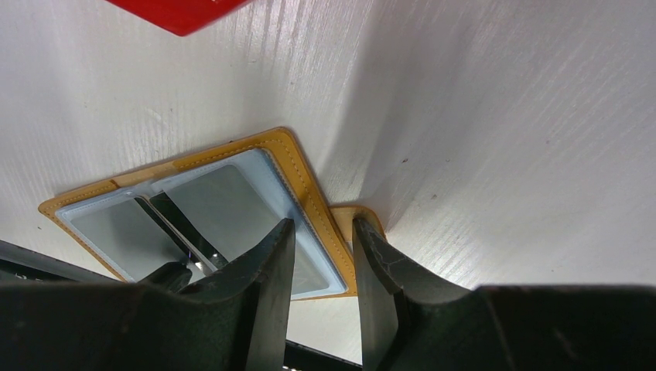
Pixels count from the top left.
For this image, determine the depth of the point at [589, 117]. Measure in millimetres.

That's 106 mm.

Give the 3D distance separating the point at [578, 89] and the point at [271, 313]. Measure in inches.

Close to 4.4 in.

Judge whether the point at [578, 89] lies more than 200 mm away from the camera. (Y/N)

N.

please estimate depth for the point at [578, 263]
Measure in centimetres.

The camera is 14.2 cm from the point at [578, 263].

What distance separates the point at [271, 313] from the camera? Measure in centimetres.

I'd estimate 8.8 cm.

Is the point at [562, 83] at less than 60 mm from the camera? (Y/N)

N.

